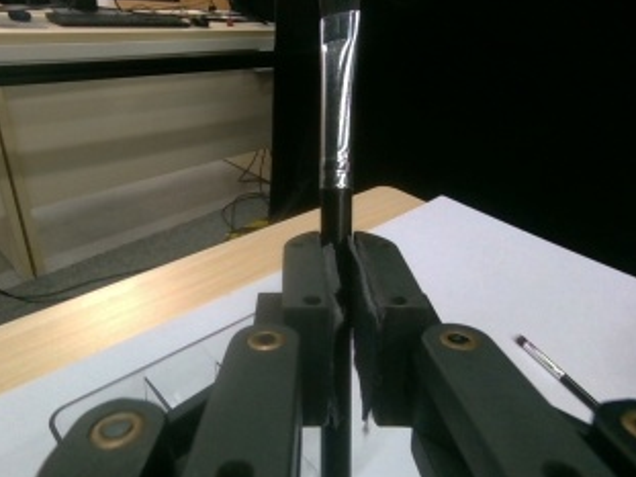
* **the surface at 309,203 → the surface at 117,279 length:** 28.9 inches.
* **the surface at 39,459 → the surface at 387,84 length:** 50.0 inches.
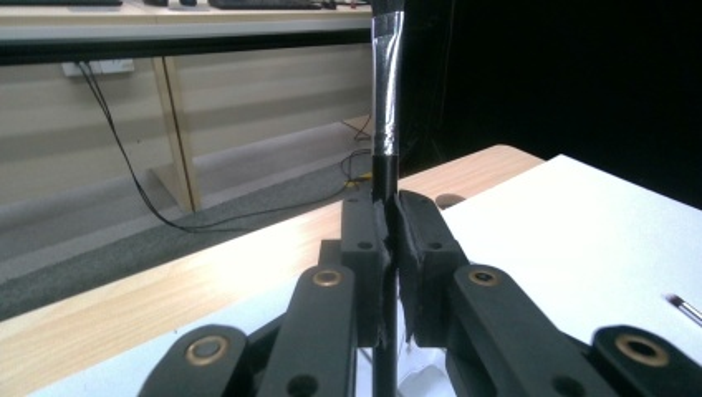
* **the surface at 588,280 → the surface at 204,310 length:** 14.0 inches.
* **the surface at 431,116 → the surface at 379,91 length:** 57.5 inches.
